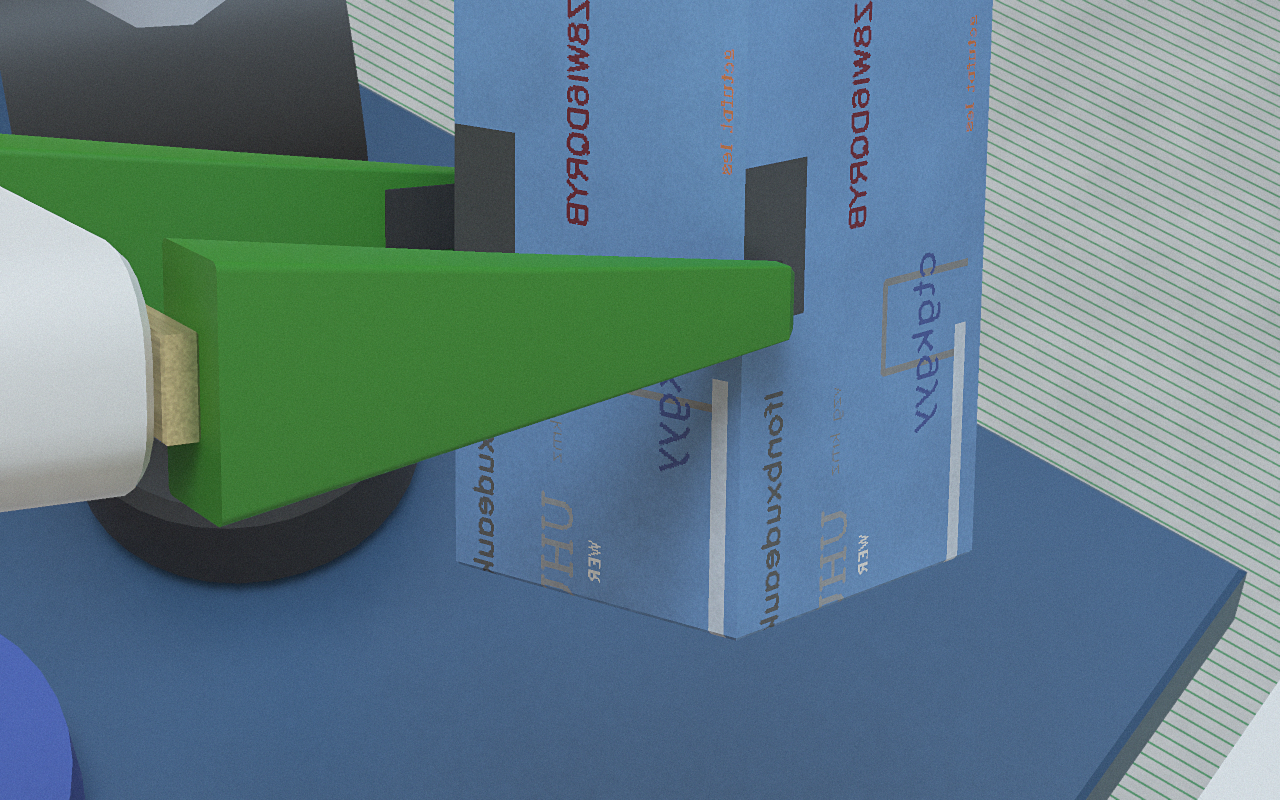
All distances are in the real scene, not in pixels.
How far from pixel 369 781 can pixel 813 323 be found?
0.332 meters

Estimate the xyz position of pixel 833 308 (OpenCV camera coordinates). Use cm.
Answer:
(3.3, -1.6, 54.7)

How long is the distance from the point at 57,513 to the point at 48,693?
0.254 feet

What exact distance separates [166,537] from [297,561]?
0.119 ft

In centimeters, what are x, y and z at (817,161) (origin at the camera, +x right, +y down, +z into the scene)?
(3.0, -4.0, 53.6)

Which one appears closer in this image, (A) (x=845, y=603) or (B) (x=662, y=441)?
(B) (x=662, y=441)

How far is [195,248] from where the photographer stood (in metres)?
0.465

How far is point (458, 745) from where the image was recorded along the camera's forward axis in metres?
0.844

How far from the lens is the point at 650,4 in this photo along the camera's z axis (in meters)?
0.529

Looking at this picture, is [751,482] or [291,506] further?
[291,506]

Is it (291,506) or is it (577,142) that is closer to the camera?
(577,142)

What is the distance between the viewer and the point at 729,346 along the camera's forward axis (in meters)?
0.518

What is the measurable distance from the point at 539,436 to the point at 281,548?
30.9 centimetres

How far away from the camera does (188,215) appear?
0.569 metres

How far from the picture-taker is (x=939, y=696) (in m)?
0.853

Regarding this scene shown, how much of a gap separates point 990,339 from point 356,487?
1.269m

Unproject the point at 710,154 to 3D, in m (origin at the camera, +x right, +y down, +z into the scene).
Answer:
(0.012, -0.041, 0.526)

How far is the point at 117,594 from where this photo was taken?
87.3 centimetres

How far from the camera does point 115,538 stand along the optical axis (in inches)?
34.56

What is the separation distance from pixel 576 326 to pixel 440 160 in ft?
1.557

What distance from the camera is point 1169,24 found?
225.2 centimetres
